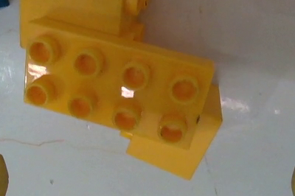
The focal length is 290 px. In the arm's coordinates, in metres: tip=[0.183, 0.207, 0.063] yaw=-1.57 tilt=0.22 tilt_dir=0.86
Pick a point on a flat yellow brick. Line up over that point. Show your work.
Flat yellow brick: at (118, 92)
Going straight down, the gripper lands at: (158, 136)
Error right in the picture ≈ -0.013 m
Error up in the picture ≈ 0.022 m
Picture right, in the arm's axes = (cos(yaw), sin(yaw)) = (cos(-1.57), sin(-1.57)) = (0.001, -1.000)
Picture up, in the arm's axes = (-sin(yaw), cos(yaw)) = (1.000, 0.001)
Move = error right * picture right + error up * picture up = -0.013 * (0.001, -1.000) + 0.022 * (1.000, 0.001) = (0.022, 0.013) m
New position = tip + move = (0.183, 0.207) + (0.022, 0.013) = (0.205, 0.220) m
Length of the move = sqrt(0.022^2 + 0.013^2) = 0.026 m
Lined up to begin with (within 0.02 m)? 0.026 >= 0.02, so no
